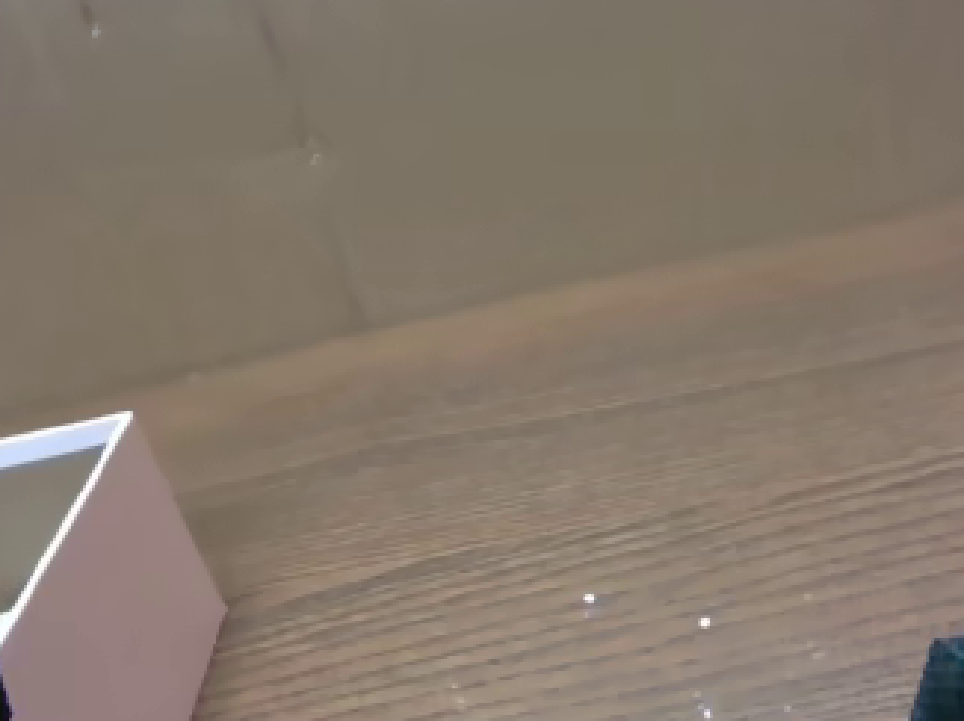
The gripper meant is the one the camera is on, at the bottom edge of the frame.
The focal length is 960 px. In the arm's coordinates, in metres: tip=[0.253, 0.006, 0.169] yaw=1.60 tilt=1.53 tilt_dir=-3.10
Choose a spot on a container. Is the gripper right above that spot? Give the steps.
Container: pixel (113, 630)
Where the gripper would land: below the picture
Gap right in the picture ≈ -0.151 m
Gap up in the picture ≈ 0.176 m
Picture right, in the arm's axes = (cos(yaw), sin(yaw)) = (cos(1.60), sin(1.60)) = (-0.029, 1.000)
Picture up, in the arm's axes = (-sin(yaw), cos(yaw)) = (-1.000, -0.029)
Move = gap right × picture right + gap up × picture up = -0.151 × (-0.029, 1.000) + 0.176 × (-1.000, -0.029) = (-0.172, -0.156) m
Goal = tip + move = (0.253, 0.006) + (-0.172, -0.156) = (0.081, -0.150) m
Length of the move = √((-0.172)² + (-0.156)²) = 0.232 m
Lined up (within 0.02 m)? 0.232 ≥ 0.02, so no
